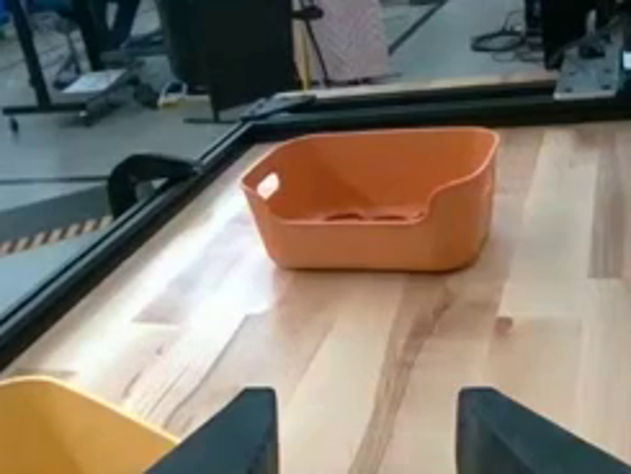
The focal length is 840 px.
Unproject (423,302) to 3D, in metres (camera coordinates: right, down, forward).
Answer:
(0.060, 0.037, 0.470)

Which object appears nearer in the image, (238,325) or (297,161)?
(238,325)

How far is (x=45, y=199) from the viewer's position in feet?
11.87

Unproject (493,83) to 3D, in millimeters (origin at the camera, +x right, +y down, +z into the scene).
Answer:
(171, -147, 816)

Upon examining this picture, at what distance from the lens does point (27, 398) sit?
0.34 meters

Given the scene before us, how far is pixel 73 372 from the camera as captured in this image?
463mm

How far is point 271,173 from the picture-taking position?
57.1cm

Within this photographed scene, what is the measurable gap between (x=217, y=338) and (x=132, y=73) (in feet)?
15.87

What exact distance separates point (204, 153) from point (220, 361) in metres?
0.33

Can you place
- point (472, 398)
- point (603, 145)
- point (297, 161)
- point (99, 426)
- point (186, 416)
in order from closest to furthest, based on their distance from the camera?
point (472, 398), point (99, 426), point (186, 416), point (297, 161), point (603, 145)

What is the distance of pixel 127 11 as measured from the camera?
5473 mm

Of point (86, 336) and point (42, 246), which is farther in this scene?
point (42, 246)

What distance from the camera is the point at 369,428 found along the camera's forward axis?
37.2 cm

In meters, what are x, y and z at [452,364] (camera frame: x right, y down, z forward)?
(0.067, 0.063, 0.411)

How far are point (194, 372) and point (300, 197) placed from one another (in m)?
0.19

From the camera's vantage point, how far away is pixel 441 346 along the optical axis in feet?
1.40

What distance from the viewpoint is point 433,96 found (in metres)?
0.80

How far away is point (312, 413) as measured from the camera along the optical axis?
392 millimetres

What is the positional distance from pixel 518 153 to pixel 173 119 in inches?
154.62

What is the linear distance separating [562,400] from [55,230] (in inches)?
122.33

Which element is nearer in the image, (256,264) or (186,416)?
(186,416)

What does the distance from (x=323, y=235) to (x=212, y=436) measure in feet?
1.38

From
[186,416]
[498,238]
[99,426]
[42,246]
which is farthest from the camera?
[42,246]
